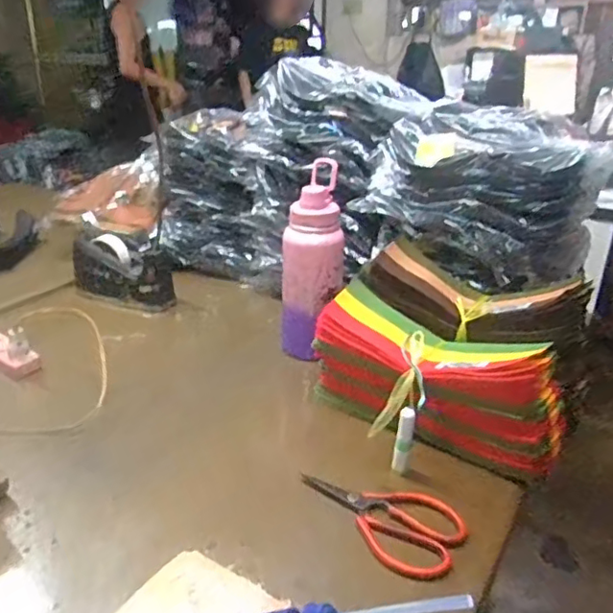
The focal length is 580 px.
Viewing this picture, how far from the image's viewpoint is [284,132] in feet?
3.12

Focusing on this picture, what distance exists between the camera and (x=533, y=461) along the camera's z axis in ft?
2.15

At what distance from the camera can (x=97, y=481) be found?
2.145 ft

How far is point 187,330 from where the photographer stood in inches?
43.99

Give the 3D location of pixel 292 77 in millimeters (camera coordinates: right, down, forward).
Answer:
(-24, -376, 950)

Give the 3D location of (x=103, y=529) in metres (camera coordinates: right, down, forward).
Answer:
(-0.206, 0.225, 0.583)

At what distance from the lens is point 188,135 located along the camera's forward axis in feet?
3.51

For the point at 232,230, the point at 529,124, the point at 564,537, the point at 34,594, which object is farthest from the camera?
the point at 564,537

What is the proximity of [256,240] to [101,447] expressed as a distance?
0.49 metres

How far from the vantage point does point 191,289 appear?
118.7 centimetres

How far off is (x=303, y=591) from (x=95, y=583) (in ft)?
0.63

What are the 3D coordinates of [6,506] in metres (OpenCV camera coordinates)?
(-0.320, 0.213, 0.610)

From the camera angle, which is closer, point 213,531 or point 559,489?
point 213,531

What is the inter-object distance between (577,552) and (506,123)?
44.38 inches

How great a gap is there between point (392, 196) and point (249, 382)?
0.39 metres

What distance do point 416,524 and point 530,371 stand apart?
19.8cm

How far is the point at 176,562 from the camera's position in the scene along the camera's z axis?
54.7 centimetres

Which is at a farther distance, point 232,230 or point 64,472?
point 232,230

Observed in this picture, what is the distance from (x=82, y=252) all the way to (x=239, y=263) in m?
0.30

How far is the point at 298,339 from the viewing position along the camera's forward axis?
0.90 m

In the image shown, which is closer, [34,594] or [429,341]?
[34,594]

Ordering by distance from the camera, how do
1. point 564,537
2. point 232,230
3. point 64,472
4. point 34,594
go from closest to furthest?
point 34,594
point 64,472
point 232,230
point 564,537

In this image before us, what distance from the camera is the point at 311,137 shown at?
0.93 m
